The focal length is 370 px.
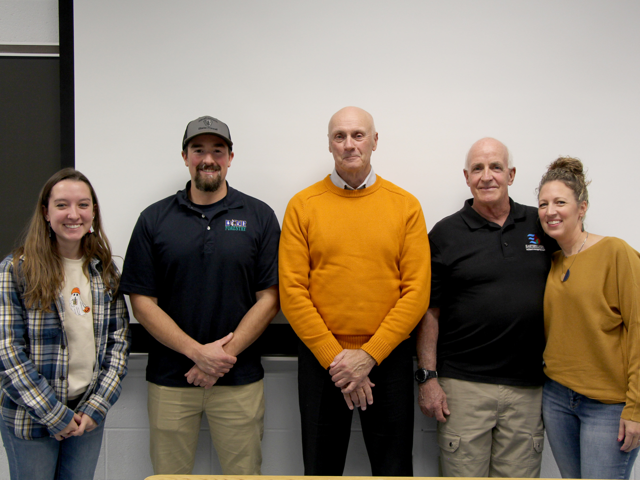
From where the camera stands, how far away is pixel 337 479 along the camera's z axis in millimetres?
1004

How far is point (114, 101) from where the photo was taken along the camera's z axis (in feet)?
6.24

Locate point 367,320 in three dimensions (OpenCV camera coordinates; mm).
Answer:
(193, 328, 1516)

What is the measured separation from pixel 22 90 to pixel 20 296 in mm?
1271

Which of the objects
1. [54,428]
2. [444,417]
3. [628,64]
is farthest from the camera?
[628,64]

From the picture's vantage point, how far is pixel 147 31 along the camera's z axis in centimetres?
189

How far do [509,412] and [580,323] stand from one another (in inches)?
18.4

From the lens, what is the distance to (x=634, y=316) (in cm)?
131

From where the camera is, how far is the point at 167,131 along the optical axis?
1910 millimetres

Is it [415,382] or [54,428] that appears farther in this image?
[415,382]

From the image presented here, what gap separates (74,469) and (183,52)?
6.23 ft

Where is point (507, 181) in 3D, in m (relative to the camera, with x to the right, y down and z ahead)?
(0.83, -0.26, 1.66)

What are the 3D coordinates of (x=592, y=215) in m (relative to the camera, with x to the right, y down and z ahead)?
(1.39, -0.12, 1.91)

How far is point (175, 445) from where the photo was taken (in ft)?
5.40

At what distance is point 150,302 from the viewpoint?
160 centimetres

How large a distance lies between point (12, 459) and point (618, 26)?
330 cm

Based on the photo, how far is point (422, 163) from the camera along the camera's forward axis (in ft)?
6.26

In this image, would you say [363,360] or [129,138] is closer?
[363,360]

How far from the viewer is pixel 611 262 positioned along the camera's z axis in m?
1.37

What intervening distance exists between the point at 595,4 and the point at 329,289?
1968mm

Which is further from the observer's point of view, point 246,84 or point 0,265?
point 246,84

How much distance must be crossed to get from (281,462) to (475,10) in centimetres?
247

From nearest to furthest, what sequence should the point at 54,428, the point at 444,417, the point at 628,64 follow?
the point at 54,428 < the point at 444,417 < the point at 628,64
